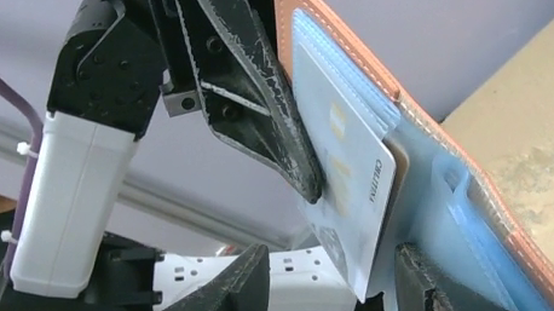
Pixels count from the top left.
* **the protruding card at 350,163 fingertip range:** 1 inch.
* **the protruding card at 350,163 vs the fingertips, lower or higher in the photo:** Higher.
